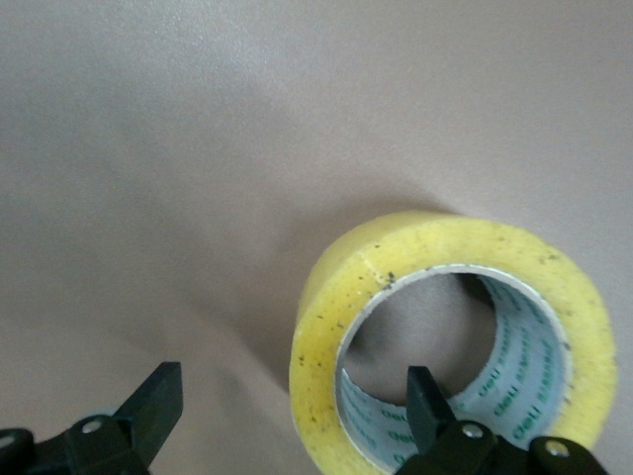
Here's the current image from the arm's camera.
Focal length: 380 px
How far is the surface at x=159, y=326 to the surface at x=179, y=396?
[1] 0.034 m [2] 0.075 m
1
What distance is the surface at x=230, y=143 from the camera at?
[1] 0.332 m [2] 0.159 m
2
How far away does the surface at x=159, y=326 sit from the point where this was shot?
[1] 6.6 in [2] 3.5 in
1
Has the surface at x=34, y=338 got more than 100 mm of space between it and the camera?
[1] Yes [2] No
1
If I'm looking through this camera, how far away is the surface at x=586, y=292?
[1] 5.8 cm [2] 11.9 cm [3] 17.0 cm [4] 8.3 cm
2
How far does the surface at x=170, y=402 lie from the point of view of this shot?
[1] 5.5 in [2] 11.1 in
1
